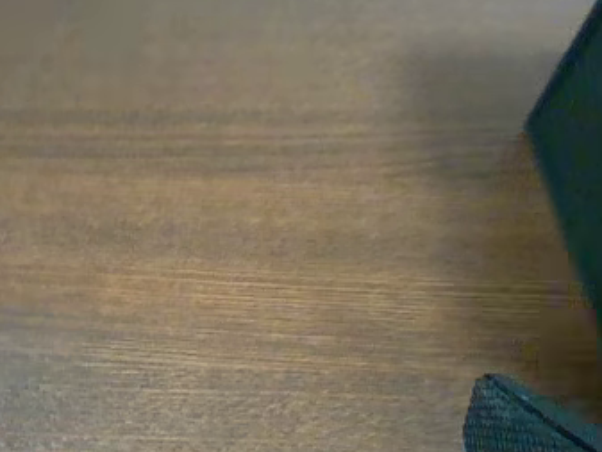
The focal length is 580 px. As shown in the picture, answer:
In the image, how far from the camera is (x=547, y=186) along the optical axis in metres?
0.309

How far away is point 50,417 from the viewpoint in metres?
0.222

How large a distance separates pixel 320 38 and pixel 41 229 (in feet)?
0.659

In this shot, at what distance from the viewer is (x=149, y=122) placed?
0.309 meters

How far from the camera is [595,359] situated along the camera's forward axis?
263 mm

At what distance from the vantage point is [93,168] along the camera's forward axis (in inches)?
11.37

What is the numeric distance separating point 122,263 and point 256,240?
0.210 feet

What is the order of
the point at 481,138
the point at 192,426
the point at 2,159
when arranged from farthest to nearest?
the point at 481,138 > the point at 2,159 > the point at 192,426

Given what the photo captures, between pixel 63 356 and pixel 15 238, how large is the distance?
67mm

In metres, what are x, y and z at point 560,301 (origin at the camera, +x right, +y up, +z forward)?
(0.111, -0.032, 0.276)

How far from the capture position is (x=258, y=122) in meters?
0.316

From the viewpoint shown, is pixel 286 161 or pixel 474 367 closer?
pixel 474 367

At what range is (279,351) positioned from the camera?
24.9 centimetres

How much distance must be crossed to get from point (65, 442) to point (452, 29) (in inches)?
12.39

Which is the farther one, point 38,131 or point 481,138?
point 481,138

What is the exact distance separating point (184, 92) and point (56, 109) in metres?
0.074

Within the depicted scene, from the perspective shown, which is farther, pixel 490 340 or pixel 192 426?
pixel 490 340

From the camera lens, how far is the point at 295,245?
27.7 cm

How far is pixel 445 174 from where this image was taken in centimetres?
30.9

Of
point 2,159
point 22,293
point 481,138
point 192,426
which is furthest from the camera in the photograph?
point 481,138

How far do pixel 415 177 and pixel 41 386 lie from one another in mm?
202

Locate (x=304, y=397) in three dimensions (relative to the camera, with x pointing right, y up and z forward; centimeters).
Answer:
(0.0, -6.9, 24.0)

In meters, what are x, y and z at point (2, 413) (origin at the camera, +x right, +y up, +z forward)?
(-0.120, -0.076, 0.220)
